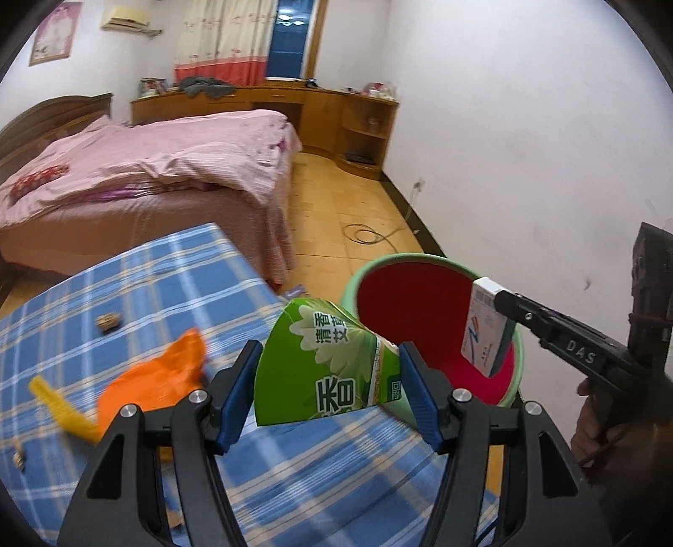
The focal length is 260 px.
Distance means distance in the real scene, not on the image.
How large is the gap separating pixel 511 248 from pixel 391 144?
1644 millimetres

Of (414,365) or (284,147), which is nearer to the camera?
(414,365)

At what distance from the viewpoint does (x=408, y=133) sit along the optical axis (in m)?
1.71

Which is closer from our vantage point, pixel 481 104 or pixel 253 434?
pixel 253 434

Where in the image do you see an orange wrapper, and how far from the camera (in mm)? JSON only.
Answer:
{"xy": [156, 379], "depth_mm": 159}

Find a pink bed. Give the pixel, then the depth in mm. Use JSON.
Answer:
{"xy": [147, 168], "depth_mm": 639}

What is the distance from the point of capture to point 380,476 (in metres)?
0.15

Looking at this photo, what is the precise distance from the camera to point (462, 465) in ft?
0.15

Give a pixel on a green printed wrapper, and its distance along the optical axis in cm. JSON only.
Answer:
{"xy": [324, 362], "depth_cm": 9.8}

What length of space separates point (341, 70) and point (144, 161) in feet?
9.56

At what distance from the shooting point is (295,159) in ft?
8.30

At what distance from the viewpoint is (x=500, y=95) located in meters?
0.74

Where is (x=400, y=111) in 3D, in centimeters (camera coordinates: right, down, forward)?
(57.6, -143.6, 183.6)

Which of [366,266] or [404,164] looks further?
[404,164]

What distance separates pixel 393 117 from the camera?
1.96 m

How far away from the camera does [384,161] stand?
223.5 cm

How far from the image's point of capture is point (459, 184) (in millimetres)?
1144

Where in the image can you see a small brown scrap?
[108,322]

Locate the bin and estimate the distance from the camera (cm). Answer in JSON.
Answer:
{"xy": [425, 261], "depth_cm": 35.0}

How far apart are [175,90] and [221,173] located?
298.8 centimetres

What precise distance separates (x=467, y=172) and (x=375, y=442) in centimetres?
127.9

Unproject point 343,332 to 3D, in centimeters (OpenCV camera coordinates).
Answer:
(0.4, 2.2, 10.4)

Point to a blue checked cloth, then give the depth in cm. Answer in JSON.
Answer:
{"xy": [168, 278], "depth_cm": 28.1}
